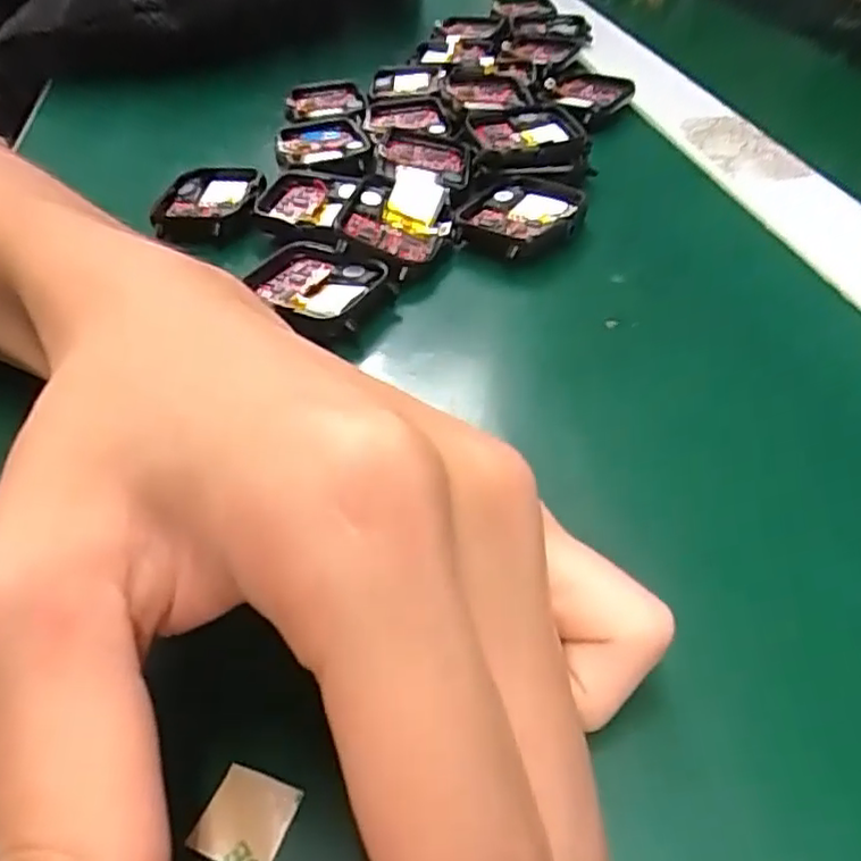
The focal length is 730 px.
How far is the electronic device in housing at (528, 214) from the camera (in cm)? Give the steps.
Edge pixels: (454, 217), (583, 217)
True span ≈ 4.6 cm
Span in the image = 583 - 454 = 129 px
Distance = focal length * true span / span in the image = 730 * 4.6 / 129 = 26.0 cm
